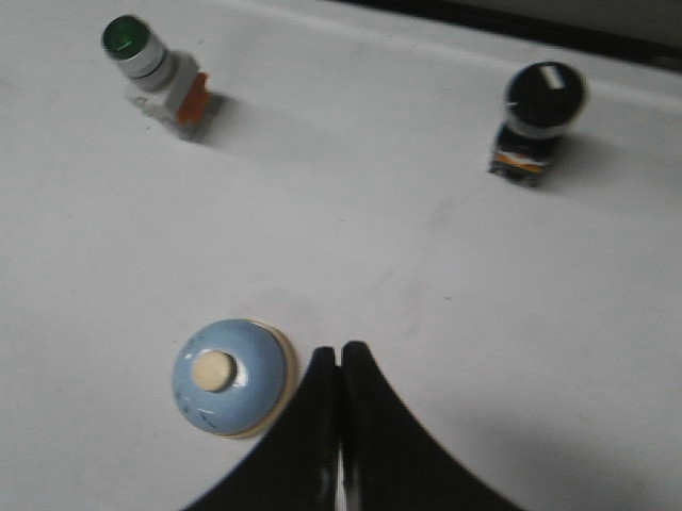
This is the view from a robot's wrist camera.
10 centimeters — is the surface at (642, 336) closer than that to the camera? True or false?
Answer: False
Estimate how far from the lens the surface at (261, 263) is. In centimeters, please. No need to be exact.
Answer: 31 centimeters
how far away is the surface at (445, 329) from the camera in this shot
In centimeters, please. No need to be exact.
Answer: 28 centimeters
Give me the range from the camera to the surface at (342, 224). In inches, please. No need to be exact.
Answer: 12 inches
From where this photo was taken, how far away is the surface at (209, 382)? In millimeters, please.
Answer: 252 millimeters
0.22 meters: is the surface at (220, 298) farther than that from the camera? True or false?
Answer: True
